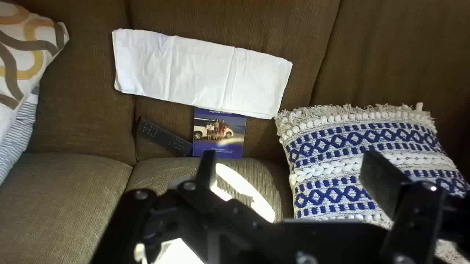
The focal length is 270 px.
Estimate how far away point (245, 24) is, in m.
0.69
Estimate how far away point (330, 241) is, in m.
0.09
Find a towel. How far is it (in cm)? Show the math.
Location: (199, 73)
Opposite edges: (115, 57), (283, 89)
Apparent span = √((283 - 115)² + (89 - 57)²) = 171 px
Actual span ≈ 46.7 cm
Distance from the camera = focal length × actual span / apparent span = 270 × 46.7 / 171 = 73.7 cm
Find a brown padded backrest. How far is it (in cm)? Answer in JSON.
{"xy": [279, 28], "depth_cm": 70.1}
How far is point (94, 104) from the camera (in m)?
0.78
